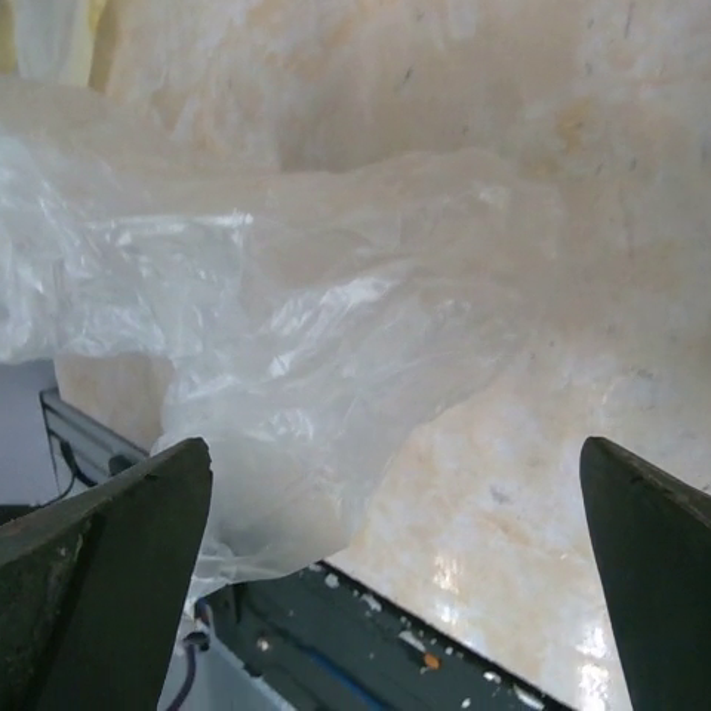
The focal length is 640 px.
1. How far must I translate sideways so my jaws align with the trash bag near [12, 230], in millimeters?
From here, 118 mm left.
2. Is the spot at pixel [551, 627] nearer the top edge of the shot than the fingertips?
No.
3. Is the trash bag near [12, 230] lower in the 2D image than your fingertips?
No.
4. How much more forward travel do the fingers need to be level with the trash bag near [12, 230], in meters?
Around 0.076 m to go.
